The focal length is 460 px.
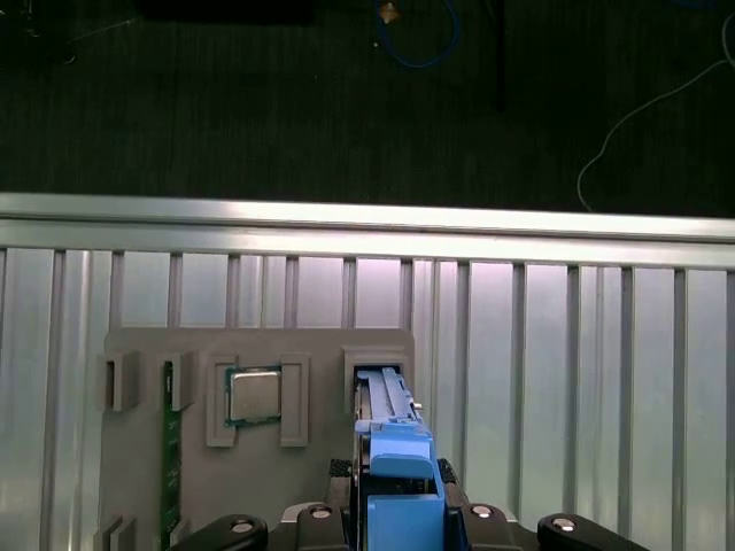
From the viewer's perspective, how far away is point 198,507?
0.295 m

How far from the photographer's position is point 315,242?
0.313m

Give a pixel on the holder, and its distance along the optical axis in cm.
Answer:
(309, 460), 29.9 cm

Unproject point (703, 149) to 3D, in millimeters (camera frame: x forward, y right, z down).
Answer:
(1187, 888, -346)

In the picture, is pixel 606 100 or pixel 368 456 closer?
pixel 368 456

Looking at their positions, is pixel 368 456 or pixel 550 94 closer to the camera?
pixel 368 456

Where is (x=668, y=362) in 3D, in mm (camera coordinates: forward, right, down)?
(323, 217, 59)

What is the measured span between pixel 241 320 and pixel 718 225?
0.347 metres

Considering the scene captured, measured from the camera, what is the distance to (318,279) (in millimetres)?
312

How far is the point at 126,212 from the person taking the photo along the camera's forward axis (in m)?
0.306

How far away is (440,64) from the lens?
115.0 cm

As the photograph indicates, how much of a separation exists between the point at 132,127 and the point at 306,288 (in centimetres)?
103.4

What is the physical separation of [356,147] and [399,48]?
0.914ft

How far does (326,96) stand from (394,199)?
0.307 m

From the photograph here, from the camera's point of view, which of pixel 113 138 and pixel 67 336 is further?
pixel 113 138

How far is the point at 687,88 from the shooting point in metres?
1.190

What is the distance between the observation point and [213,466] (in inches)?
11.65

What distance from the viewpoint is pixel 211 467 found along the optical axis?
11.65 inches
